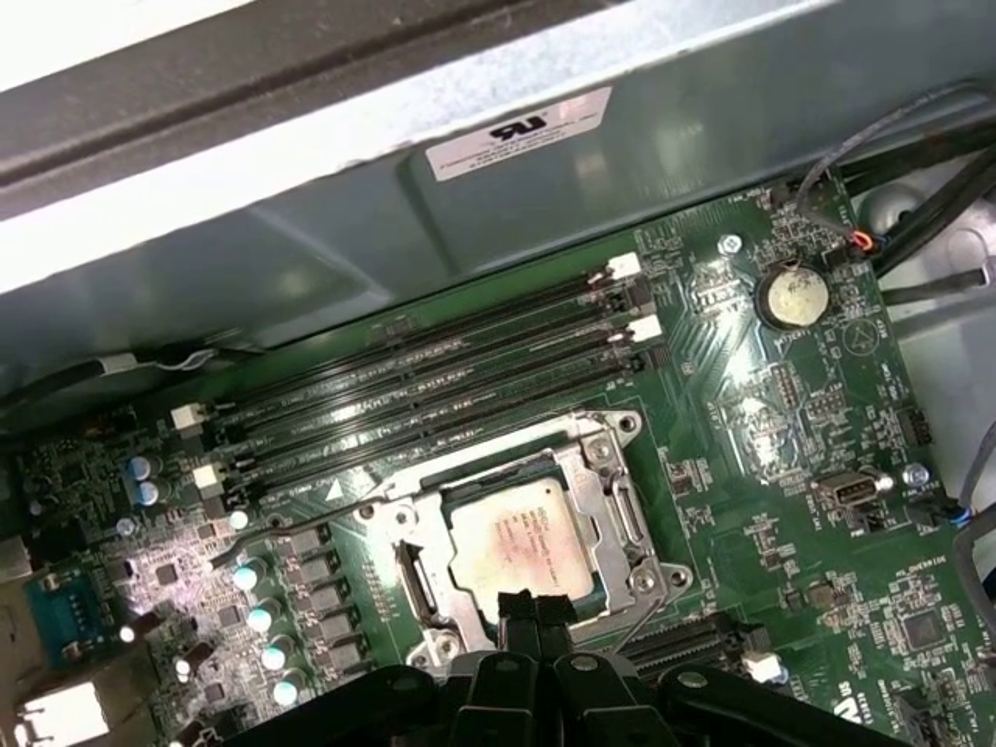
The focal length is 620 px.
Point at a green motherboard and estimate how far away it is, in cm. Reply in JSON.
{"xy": [710, 335], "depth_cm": 20.9}
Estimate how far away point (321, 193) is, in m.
0.097
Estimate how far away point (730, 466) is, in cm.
20.9
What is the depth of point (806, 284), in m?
0.202
